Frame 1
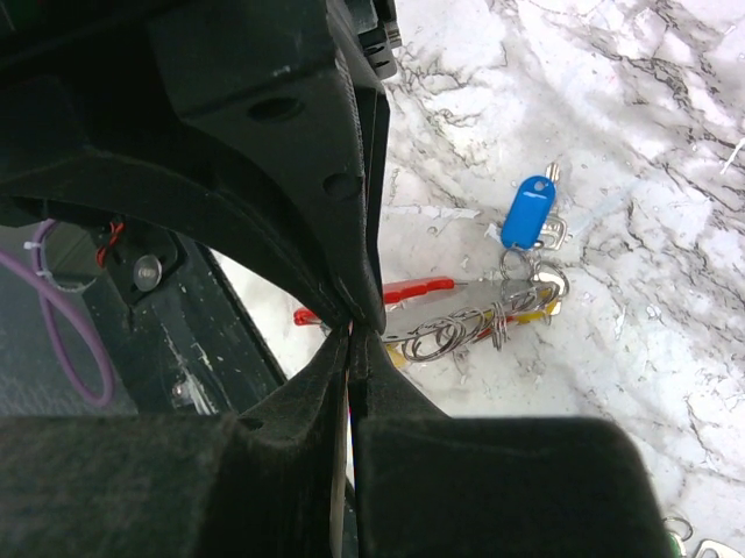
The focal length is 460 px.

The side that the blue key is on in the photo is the right.
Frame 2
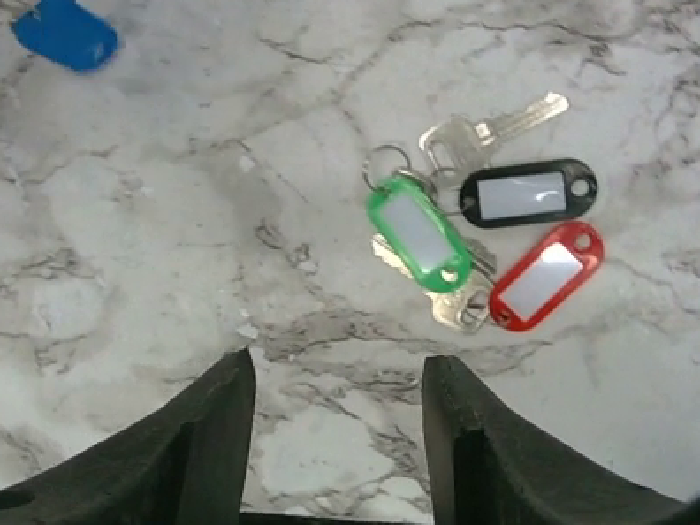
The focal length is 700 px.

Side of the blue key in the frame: left.
